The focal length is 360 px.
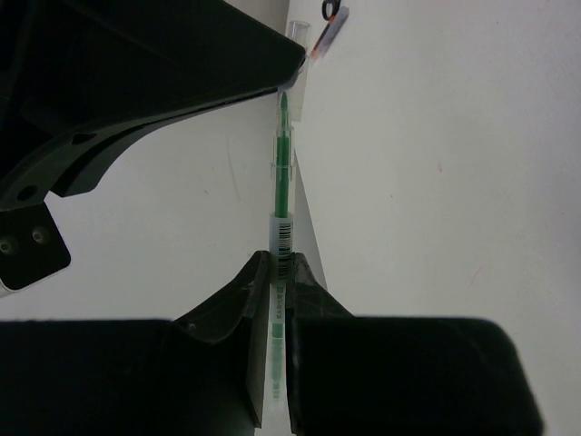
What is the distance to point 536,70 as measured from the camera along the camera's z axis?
0.651 feet

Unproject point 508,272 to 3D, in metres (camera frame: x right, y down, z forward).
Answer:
(0.146, 0.034, 0.237)

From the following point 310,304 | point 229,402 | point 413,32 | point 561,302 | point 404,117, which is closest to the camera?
point 229,402

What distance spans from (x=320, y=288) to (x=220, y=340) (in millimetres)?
53

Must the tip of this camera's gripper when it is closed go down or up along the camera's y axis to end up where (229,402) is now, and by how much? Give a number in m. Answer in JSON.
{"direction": "down", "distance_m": 0.017}

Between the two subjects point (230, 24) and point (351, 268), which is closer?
point (230, 24)

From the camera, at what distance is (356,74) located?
1.425ft

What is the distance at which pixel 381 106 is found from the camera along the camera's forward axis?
38.2 cm

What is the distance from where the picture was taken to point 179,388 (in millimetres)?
44

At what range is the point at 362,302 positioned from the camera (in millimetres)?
516

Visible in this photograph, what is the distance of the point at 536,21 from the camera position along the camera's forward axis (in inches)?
7.66

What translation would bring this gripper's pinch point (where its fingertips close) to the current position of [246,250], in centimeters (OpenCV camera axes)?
(-9.4, 4.2, 61.5)

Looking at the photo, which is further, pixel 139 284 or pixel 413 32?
pixel 139 284

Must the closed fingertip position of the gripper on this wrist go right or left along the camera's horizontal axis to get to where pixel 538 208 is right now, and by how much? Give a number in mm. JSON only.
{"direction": "right", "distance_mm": 152}

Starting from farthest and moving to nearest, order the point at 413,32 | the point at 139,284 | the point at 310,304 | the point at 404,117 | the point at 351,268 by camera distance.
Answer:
1. the point at 139,284
2. the point at 351,268
3. the point at 404,117
4. the point at 413,32
5. the point at 310,304

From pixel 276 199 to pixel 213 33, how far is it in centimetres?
6.1

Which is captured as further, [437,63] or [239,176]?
[239,176]

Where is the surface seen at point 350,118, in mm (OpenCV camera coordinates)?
(77, -139, 472)

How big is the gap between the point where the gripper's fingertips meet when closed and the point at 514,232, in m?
0.170

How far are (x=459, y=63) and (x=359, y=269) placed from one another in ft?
1.034

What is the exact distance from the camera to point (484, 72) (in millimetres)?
236

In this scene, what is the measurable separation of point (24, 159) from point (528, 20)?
25.7 cm

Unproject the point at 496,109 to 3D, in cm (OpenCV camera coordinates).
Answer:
(13.3, -7.4, 23.0)

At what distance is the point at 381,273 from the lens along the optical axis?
440 mm

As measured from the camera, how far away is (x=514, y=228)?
22.8cm

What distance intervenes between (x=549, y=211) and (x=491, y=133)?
65 mm

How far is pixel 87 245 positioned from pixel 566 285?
0.776 meters
